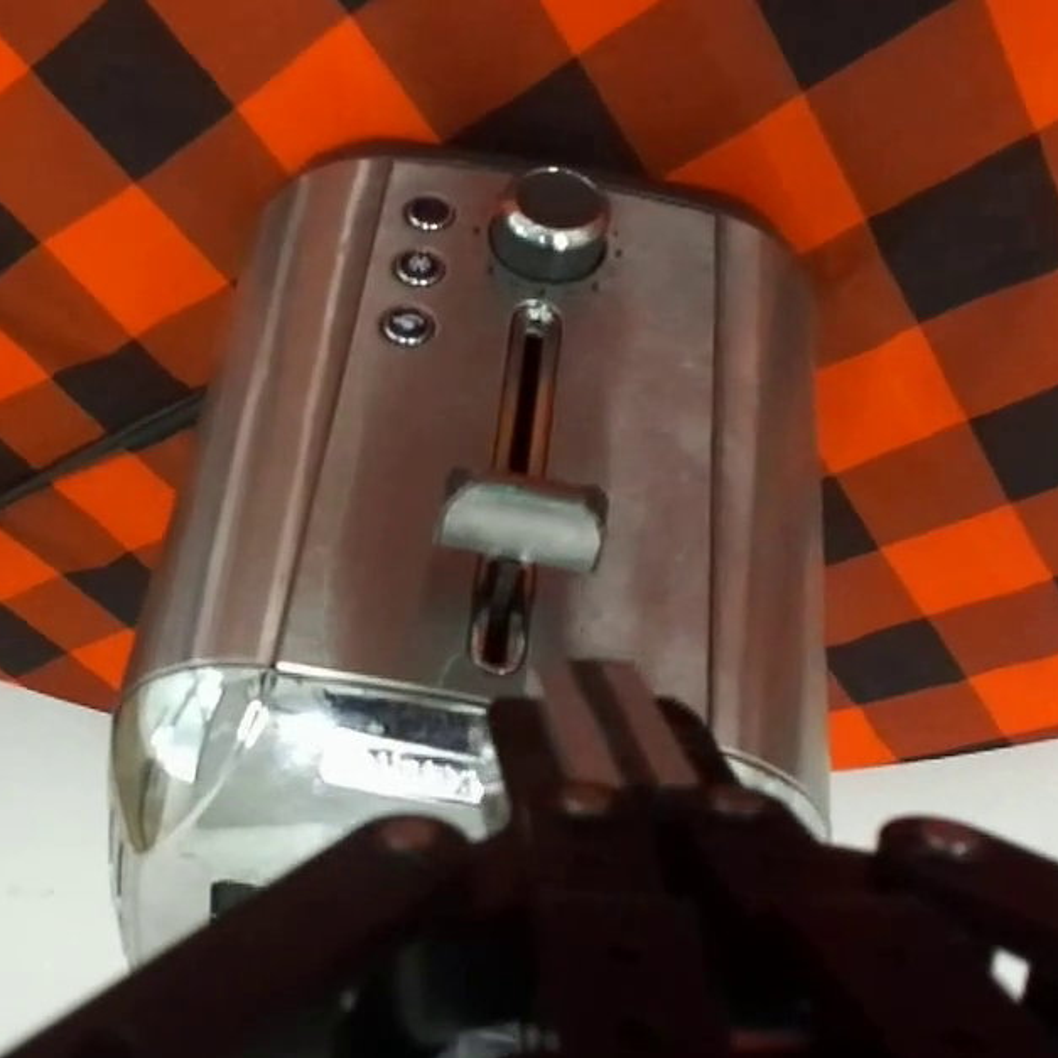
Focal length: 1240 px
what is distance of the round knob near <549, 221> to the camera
27.8 cm

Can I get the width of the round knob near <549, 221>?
2.6 cm

